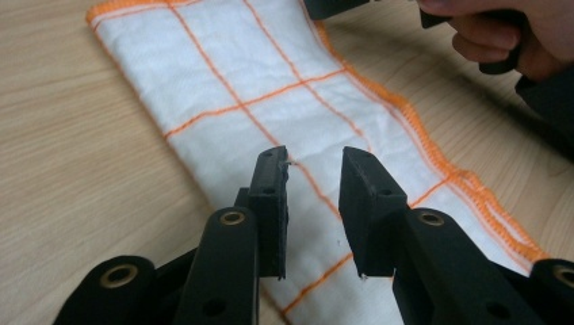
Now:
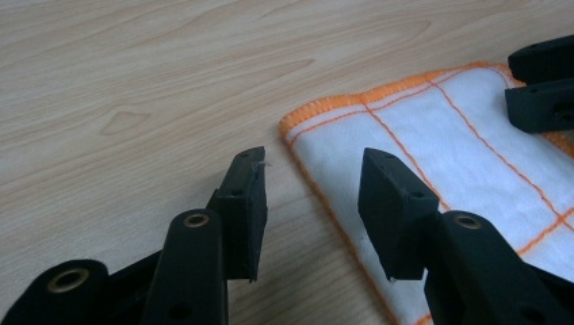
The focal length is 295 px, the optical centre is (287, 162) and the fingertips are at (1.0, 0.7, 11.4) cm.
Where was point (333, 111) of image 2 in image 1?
[135, 6]
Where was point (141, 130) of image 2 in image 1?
out of view
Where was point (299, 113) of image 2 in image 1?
[104, 5]
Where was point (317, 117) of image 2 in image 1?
[120, 10]
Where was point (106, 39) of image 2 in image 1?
out of view
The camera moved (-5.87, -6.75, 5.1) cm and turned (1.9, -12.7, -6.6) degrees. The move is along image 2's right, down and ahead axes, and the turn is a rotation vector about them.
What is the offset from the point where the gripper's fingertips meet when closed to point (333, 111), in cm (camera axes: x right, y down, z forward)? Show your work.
In image 1: (135, 6)
Lens distortion: small
Corrected for the turn = (135, 6) rotated by (-1.9, 12.7, 6.6) degrees = (228, 18)
Parallax in x = 228 − 333 = -105 px
Pixels from centre = 228 − 287 = -59 px
Depth = (focal length × move right − pixels from centre × move ahead) / parallax = (295 × (-5.87) − (-59) × 5.1) / (-105) = (-1731.65 − (-300.9)) / (-105) = -1430.75 / (-105) = 13.6 cm
Right of the camera = (x − centre x) × depth / focal length = (333 − 287) × 13.6 / 295 = 2.1 cm
Down from the camera = (y − centre y) × depth / focal length = (111 − 162) × 13.6 / 295 = -2.4 cm
From the fingertips = (right, down, depth) − fingertips = (2.1, -2.4, 13.6) − (1.0, 0.7, 11.4) = (1.1, -3.1, 2.2) cm
Would closing now pinch that exact spot? no
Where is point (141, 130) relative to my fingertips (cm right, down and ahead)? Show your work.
In image 1: out of view, so can't triangulate
Depth ≈ 13.2 cm
Right of the camera = (x − centre x) × depth / focal length = (141 − 287) × 13.2 / 295 = -6.5 cm
Down from the camera = (y − centre y) × depth / focal length = (130 − 162) × 13.2 / 295 = -1.4 cm
From the fingertips = (right, down, depth) − fingertips = (-6.5, -1.4, 13.2) − (1.0, 0.7, 11.4) = (-7.5, -2.1, 1.8) cm
Would closing now pinch that exact spot? no
